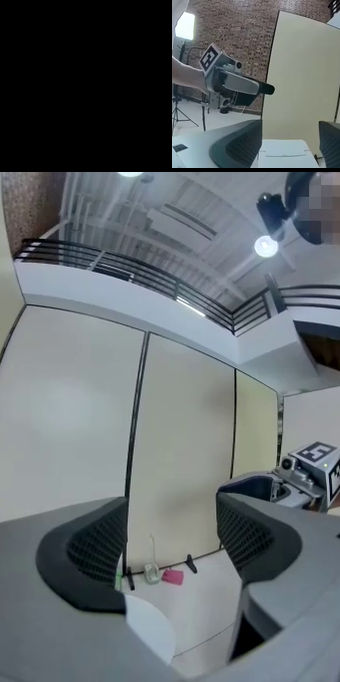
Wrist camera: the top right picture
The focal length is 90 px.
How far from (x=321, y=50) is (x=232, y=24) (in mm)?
2558

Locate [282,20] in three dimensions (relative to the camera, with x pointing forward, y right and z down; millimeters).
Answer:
(848, 238, -683)

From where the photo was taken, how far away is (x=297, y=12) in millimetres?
2152

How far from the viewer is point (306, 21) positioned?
804mm

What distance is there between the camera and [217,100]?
0.775 ft

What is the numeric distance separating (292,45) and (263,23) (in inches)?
77.06

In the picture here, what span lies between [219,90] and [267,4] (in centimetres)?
317.6

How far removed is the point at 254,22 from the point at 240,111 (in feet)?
7.915

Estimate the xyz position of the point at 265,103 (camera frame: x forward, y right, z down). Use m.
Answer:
(0.921, 0.082, 0.191)

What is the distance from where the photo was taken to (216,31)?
2565 mm

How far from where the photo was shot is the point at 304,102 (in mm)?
859

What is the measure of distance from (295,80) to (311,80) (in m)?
0.171

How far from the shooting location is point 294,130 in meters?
0.891

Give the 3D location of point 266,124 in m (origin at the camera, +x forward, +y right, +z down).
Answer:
(0.931, 0.086, 0.406)

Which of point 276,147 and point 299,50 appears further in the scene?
point 299,50

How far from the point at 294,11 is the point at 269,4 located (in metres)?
0.783

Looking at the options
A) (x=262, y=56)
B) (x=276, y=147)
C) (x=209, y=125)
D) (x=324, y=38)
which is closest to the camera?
(x=276, y=147)

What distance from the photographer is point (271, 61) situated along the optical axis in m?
0.890

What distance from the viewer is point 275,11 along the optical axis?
89.23 inches

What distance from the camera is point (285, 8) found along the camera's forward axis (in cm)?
220.9

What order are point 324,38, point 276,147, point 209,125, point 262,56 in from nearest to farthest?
point 276,147
point 324,38
point 209,125
point 262,56

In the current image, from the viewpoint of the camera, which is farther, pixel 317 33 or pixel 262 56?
pixel 262 56

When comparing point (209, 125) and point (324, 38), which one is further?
point (209, 125)
